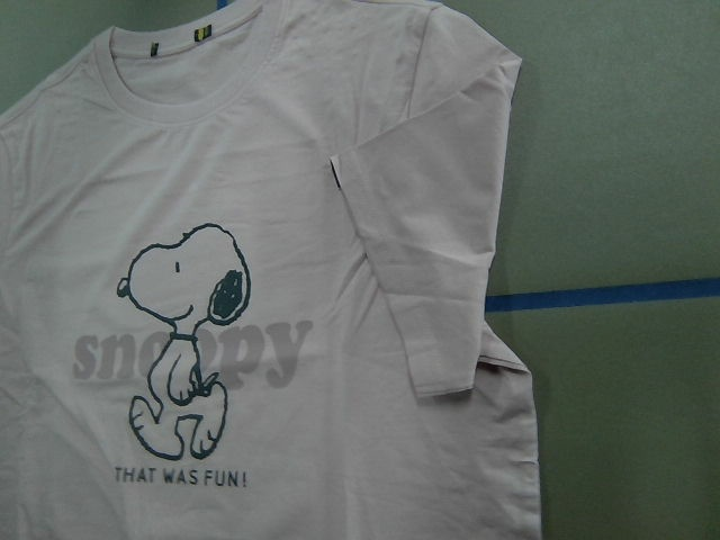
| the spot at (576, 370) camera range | 29.6 centimeters |
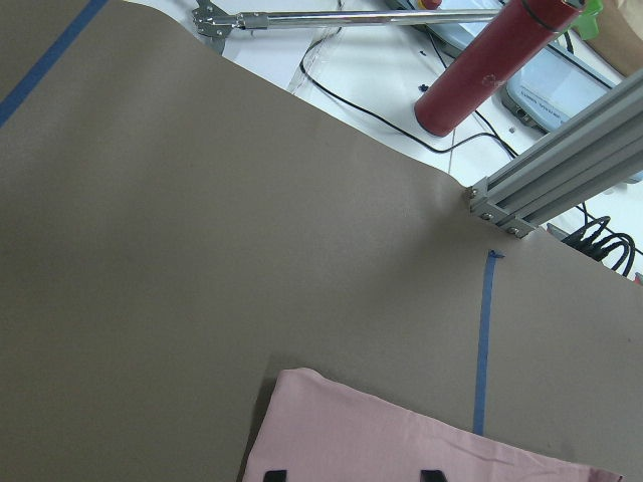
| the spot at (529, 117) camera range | 74.0 centimeters |
